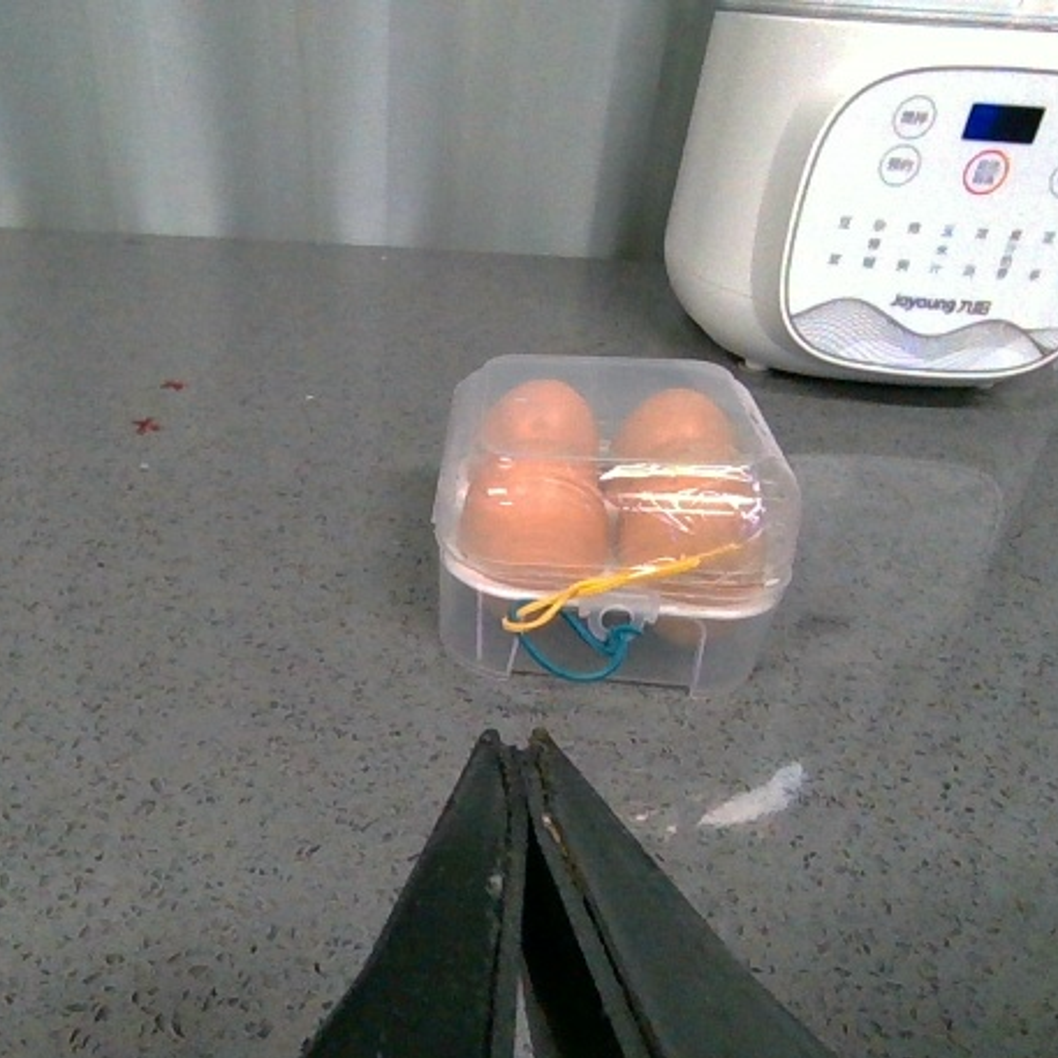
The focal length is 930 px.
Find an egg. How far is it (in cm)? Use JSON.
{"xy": [535, 522], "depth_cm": 24.6}
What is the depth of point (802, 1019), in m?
0.184
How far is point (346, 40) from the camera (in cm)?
61.8
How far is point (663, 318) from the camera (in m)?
0.569
